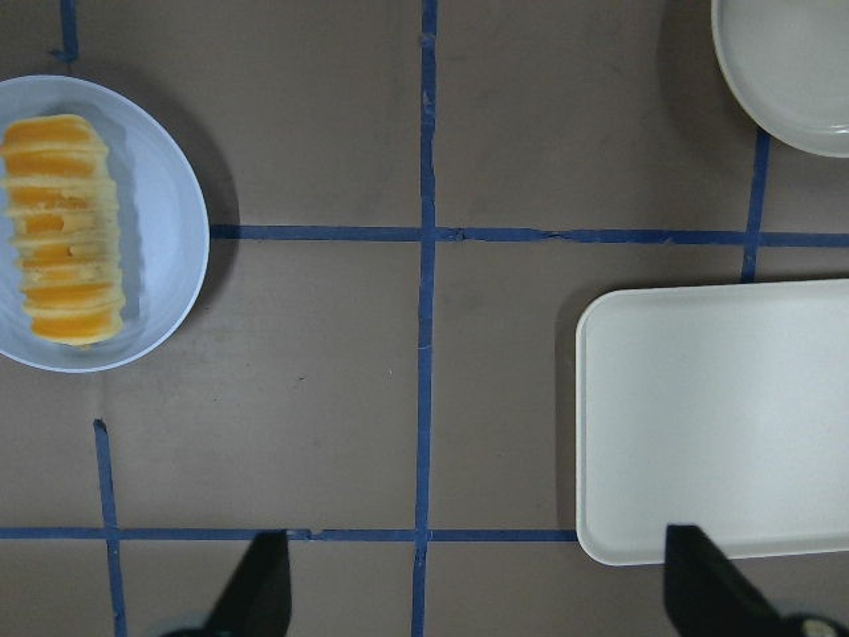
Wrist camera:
Can you see if the bread seen at (60, 186) is left of the fingertips?
Yes.
How far forward until the jaws are level with the bread seen at (60, 186)? Measure in mm. Just the number.
244
In the image, to point at the bread seen at (60, 186), up or down for the end effector?
up
